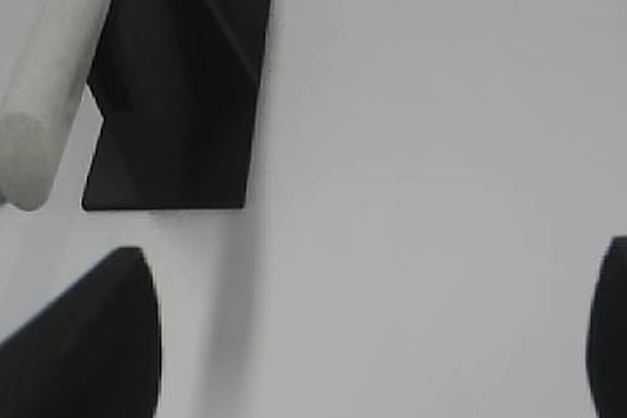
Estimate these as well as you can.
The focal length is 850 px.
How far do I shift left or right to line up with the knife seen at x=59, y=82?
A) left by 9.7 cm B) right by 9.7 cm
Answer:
A
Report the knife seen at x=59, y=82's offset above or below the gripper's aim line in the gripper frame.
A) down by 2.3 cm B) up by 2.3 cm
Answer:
A
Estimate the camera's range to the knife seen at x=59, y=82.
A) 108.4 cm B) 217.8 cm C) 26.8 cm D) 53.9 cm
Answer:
C
